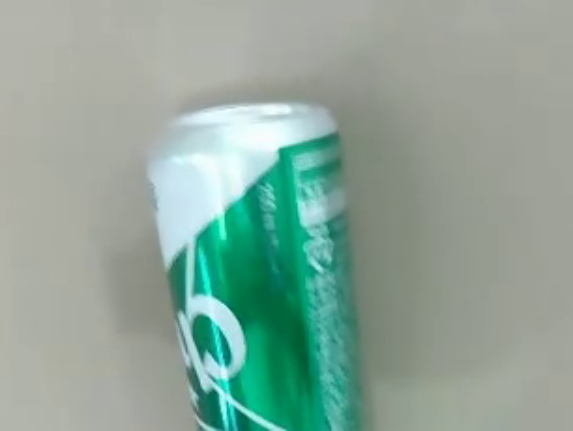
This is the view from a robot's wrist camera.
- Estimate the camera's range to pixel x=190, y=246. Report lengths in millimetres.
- 171 millimetres
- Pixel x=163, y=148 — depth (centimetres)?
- 17.4 centimetres
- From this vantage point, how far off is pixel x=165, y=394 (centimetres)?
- 23.3 centimetres
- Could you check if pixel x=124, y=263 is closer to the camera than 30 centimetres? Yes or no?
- yes
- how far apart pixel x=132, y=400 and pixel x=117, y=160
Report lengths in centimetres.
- 8.8 centimetres
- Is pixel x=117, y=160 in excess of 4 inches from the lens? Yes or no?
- yes
